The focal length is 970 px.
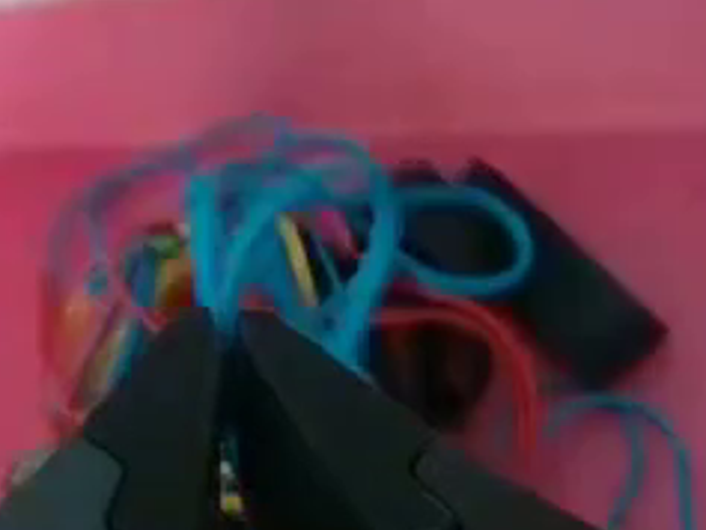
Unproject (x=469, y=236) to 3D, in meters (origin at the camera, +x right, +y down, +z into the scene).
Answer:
(0.023, -0.006, 0.217)

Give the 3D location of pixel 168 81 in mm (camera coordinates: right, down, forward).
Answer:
(-49, -49, 251)

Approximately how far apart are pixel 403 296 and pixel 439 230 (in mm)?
17

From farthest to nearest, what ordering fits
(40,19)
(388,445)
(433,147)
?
(433,147), (40,19), (388,445)

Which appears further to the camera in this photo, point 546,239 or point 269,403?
point 546,239

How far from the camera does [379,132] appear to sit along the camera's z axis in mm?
257

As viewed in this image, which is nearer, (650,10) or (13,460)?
(650,10)

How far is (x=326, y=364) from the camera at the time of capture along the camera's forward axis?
9.3cm

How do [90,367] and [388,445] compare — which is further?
[90,367]

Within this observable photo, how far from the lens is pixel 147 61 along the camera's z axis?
0.796ft

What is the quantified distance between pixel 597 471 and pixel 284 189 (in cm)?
8.8

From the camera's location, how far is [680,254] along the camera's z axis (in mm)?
229

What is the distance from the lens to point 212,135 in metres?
0.268

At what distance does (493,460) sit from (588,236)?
0.056 meters

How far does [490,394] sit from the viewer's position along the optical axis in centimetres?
21.9

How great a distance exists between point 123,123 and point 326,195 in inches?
3.37

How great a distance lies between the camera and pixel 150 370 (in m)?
0.088

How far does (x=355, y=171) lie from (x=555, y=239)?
45mm

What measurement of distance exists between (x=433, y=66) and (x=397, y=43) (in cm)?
1.2

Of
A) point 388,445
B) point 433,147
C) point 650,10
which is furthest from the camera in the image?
point 433,147

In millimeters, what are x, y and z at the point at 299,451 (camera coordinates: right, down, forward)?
(-5, 15, 78)

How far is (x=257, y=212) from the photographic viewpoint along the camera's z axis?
0.212 meters

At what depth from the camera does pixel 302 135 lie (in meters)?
0.260
